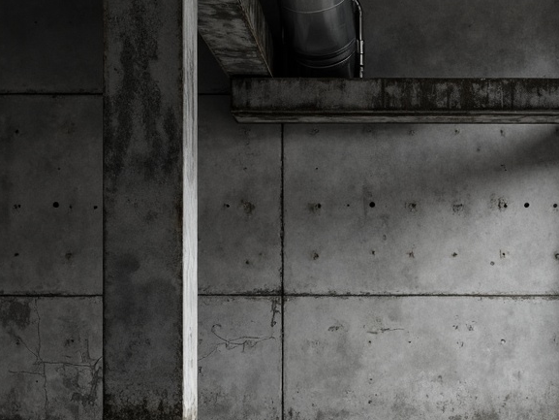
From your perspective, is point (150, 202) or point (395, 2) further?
point (395, 2)

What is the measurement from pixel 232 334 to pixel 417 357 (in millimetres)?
2521

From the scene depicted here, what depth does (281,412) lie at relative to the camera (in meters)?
13.5

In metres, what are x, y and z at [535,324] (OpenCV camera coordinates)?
(3.46, 1.55, 13.34)

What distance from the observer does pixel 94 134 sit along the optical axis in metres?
14.0

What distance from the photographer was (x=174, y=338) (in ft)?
26.6

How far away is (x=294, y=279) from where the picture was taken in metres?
13.7

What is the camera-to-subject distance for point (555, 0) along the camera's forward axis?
13675 millimetres

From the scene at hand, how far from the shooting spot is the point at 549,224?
13.4m

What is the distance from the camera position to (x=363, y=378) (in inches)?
530

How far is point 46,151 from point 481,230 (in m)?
6.03

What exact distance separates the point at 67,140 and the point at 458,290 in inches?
224

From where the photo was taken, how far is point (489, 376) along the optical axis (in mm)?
13328

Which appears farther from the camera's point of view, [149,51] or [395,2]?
[395,2]

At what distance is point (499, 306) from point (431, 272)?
103 cm

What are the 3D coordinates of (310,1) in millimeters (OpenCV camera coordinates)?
(344, -2270, 11038)

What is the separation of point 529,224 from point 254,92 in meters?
4.12

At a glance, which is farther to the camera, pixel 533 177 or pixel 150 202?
pixel 533 177

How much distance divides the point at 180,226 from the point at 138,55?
1436 mm

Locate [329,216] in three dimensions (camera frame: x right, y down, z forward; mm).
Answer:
(690, 93, 13719)

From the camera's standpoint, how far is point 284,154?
1383cm
